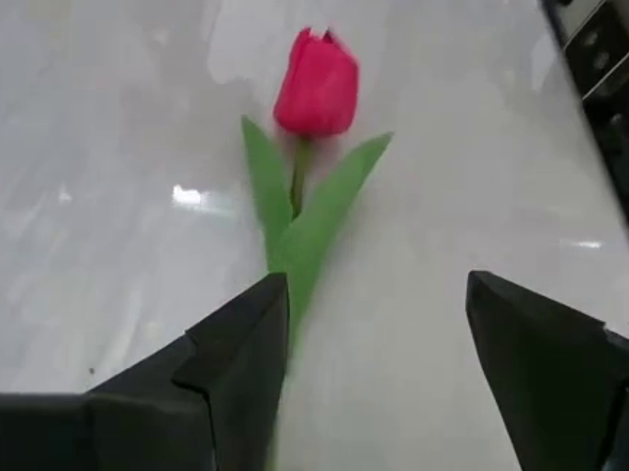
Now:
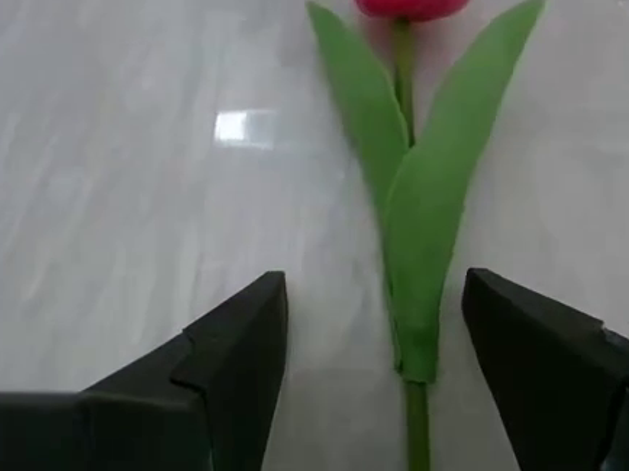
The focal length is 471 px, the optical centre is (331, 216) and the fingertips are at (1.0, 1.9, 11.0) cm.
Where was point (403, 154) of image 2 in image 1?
[287, 226]
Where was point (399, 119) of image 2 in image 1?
[288, 205]
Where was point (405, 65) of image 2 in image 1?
[301, 168]
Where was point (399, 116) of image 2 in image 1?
[286, 205]
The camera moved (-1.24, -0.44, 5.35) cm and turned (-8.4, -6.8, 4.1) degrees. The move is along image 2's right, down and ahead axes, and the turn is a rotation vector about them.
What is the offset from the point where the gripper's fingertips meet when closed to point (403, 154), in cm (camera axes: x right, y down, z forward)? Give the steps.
Same point in image 1: (287, 226)
Lens distortion: small
Corrected for the turn = (287, 226) rotated by (8.4, 6.8, -4.1) degrees = (341, 158)
Disparity in x = 341 - 403 = -62 px
Pixels from centre = 341 - 331 = 10 px
Depth = (focal length * move right - pixels from centre * move ahead) / disparity = (471 * (-1.24) - 10 * 5.35) / (-62) = (-584.04 - 53.5) / (-62) = -637.54 / (-62) = 10.3 cm
Right of the camera = (x - centre x) * depth / focal length = (403 - 331) * 10.3 / 471 = 1.6 cm
Down from the camera = (y - centre y) * depth / focal length = (154 - 216) * 10.3 / 471 = -1.4 cm
From the fingertips = (right, down, depth) - fingertips = (1.6, -1.4, 10.3) - (1.0, 1.9, 11.0) = (0.6, -3.3, -0.7) cm
Between the fingers? no
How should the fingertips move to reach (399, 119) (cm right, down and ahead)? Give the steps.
Same point in image 1: (288, 205)
Lens distortion: small
Corrected for the turn = (288, 205) rotated by (8.4, 6.8, -4.1) degrees = (341, 136)
Disparity in x = 341 - 399 = -58 px
Pixels from centre = 341 - 331 = 10 px
Depth = (focal length * move right - pixels from centre * move ahead) / disparity = (471 * (-1.24) - 10 * 5.35) / (-58) = (-584.04 - 53.5) / (-58) = -637.54 / (-58) = 11.0 cm
Right of the camera = (x - centre x) * depth / focal length = (399 - 331) * 11.0 / 471 = 1.6 cm
Down from the camera = (y - centre y) * depth / focal length = (119 - 216) * 11.0 / 471 = -2.3 cm
From the fingertips = (right, down, depth) - fingertips = (1.6, -2.3, 11.0) - (1.0, 1.9, 11.0) = (0.6, -4.2, 0.0) cm
Between the fingers? no
